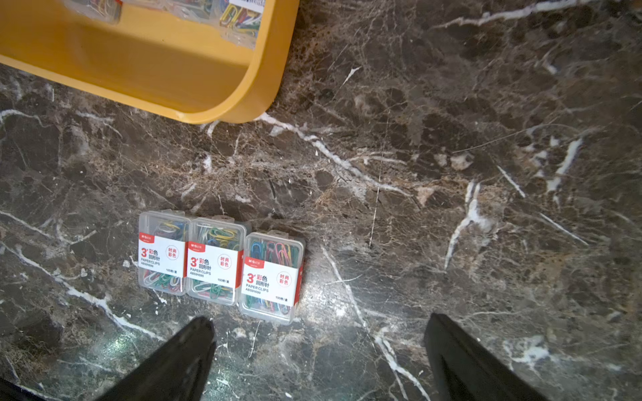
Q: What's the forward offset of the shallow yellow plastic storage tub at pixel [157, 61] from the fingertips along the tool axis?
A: approximately 177 millimeters
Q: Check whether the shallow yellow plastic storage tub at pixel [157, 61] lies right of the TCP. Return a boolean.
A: false
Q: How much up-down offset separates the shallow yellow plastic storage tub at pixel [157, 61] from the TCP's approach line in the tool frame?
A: up: 102 millimeters
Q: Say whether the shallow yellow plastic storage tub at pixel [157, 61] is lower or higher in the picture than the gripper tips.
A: higher
